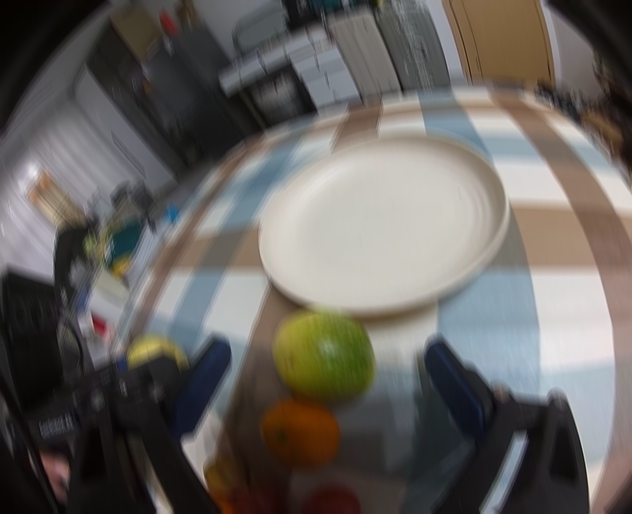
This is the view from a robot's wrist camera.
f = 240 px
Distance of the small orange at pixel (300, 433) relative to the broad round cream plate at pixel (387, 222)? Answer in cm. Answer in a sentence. They're about 16 cm apart.
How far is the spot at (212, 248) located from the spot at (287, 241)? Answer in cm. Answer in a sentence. My estimate is 13 cm.
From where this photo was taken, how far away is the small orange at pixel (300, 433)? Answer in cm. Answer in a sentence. It's roughly 10 cm from the lens.
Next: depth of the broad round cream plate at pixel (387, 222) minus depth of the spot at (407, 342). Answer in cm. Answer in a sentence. The broad round cream plate at pixel (387, 222) is 5 cm farther back.
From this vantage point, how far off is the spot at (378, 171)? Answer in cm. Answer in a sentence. The spot at (378, 171) sits about 22 cm away.
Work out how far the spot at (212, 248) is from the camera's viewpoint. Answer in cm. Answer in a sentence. It's roughly 28 cm from the lens.
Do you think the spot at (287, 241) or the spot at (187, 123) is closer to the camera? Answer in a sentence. The spot at (287, 241) is closer to the camera.
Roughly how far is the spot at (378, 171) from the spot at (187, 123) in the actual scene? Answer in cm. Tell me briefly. ~245 cm
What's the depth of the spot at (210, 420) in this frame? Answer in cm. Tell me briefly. Looks like 15 cm.
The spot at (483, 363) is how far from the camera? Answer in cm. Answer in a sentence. It's 11 cm away.
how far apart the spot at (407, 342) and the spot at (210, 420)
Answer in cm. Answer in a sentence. That's roughly 16 cm.
